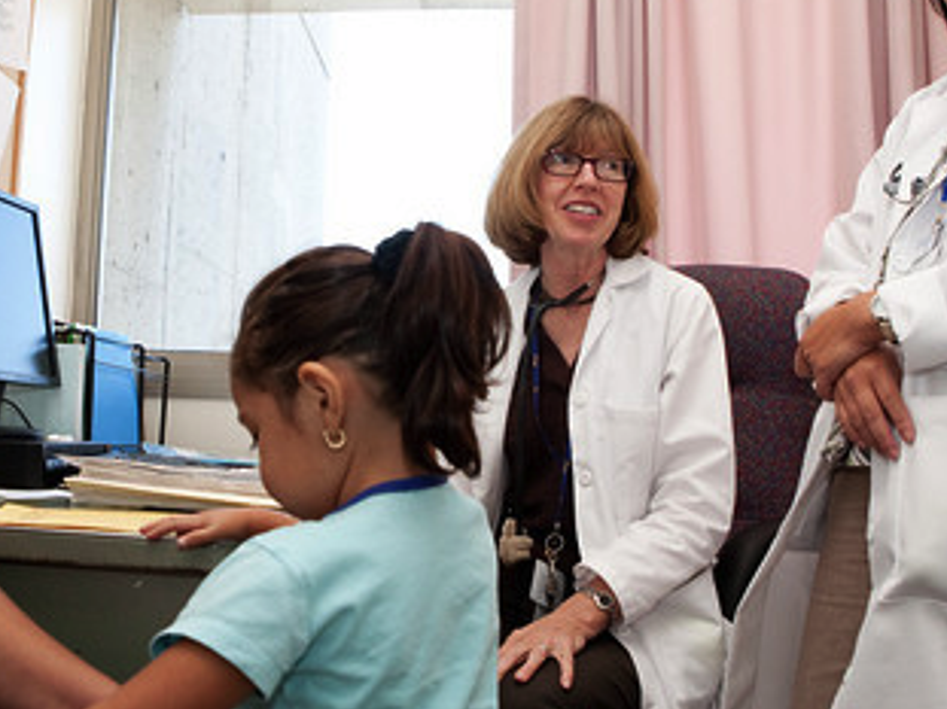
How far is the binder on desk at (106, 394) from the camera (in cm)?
220.9
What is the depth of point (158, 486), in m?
1.379
